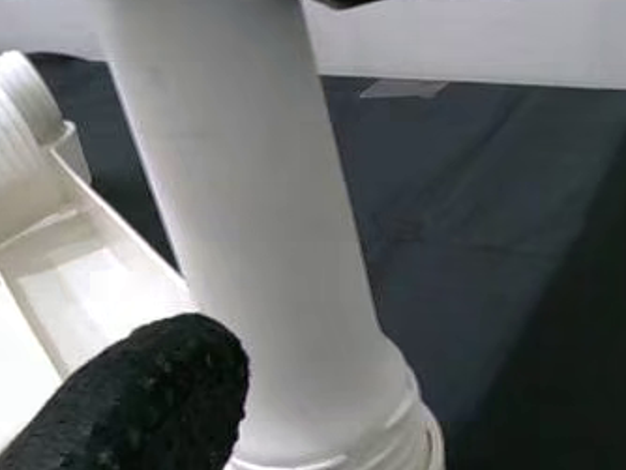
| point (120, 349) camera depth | 88mm. |
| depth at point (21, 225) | 467mm. |
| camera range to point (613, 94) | 499mm. |
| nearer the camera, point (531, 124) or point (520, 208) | Point (520, 208). |
